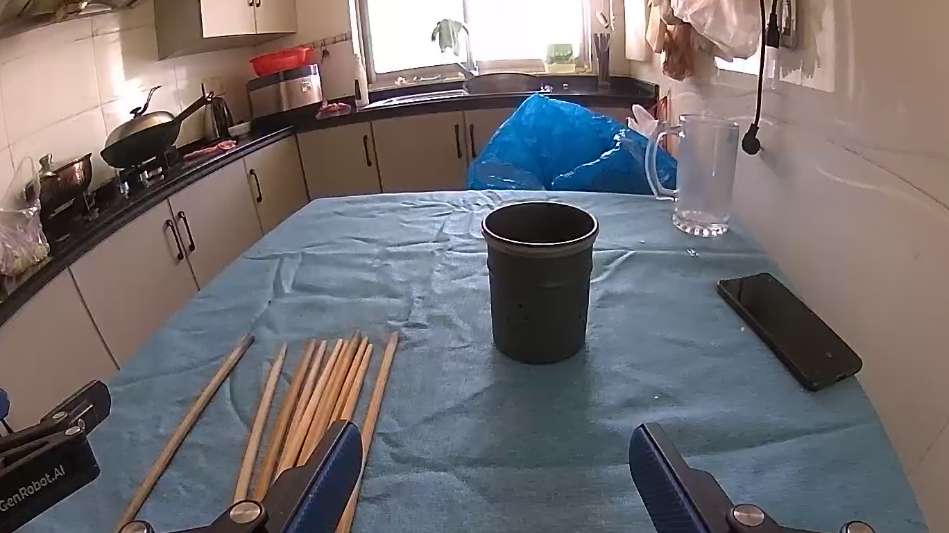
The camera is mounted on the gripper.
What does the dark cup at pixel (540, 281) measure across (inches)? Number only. 2.8
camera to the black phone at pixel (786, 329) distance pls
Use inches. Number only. 12.5
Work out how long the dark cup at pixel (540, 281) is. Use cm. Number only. 12.6
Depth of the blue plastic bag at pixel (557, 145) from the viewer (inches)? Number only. 34.0
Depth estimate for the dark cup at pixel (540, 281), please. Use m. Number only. 0.279
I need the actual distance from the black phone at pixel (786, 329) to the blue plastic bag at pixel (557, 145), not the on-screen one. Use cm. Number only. 67.6
